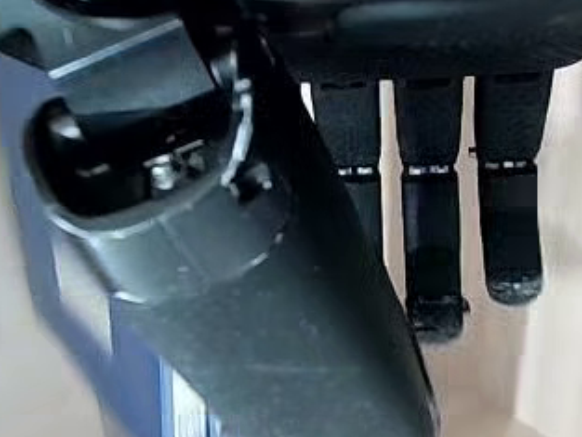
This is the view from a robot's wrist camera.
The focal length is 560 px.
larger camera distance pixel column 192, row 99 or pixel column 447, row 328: pixel column 447, row 328
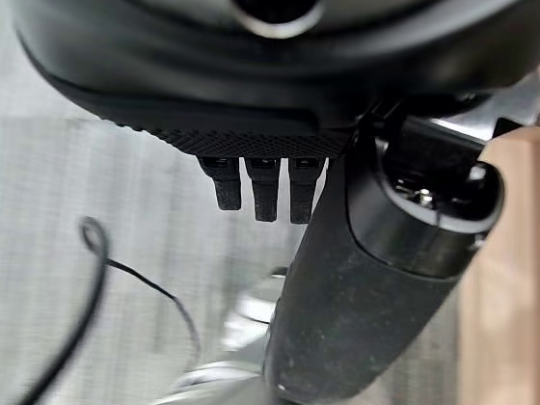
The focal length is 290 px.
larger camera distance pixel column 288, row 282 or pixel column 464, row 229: pixel column 288, row 282
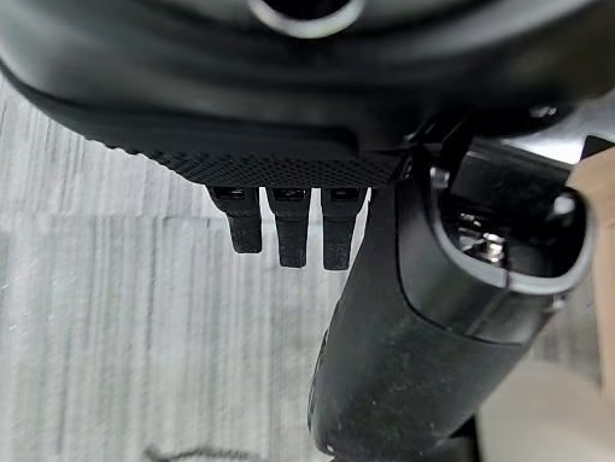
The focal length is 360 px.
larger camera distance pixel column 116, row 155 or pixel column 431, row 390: pixel column 116, row 155
